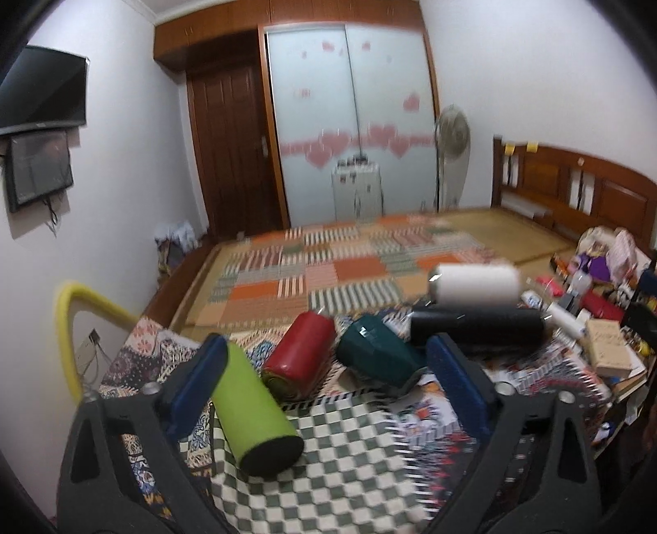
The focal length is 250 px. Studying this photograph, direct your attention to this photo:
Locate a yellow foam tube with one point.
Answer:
[69, 328]

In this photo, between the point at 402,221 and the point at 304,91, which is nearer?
the point at 402,221

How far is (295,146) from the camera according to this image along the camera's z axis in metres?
1.971

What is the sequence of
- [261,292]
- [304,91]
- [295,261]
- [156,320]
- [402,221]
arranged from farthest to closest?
[304,91]
[402,221]
[295,261]
[261,292]
[156,320]

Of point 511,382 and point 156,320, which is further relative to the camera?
point 156,320

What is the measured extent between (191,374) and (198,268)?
113.5 cm

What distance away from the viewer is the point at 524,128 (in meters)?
1.048

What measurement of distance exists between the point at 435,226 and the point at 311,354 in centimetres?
119.7

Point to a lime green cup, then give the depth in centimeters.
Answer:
[255, 415], 18.6 centimeters

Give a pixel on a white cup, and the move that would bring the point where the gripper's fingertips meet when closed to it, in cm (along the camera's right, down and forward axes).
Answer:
[474,283], offset (19.8, -0.9, 17.3)

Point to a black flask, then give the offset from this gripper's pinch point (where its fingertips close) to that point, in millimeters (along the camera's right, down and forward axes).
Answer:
(476, 328), offset (174, 41, 124)

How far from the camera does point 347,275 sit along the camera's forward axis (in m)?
0.901

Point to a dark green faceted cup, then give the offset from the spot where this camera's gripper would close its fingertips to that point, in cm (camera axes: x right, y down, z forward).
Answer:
[379, 355], offset (5.2, 5.8, 11.2)

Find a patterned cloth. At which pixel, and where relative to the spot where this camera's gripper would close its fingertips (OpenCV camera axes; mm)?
[349,472], offset (20, 158, 45)

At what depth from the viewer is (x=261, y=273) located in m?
0.991

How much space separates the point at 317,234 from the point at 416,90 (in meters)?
1.766

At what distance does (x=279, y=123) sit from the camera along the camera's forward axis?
1.861 metres

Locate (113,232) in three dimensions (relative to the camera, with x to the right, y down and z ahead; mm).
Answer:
(-1284, -193, 1091)

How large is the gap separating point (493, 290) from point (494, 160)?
5.422 ft

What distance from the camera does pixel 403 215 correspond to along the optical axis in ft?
4.841

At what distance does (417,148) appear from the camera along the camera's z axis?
2086 millimetres

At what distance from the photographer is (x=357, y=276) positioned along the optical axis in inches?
34.91

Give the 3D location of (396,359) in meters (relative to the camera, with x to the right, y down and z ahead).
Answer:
(0.068, 0.095, 0.235)
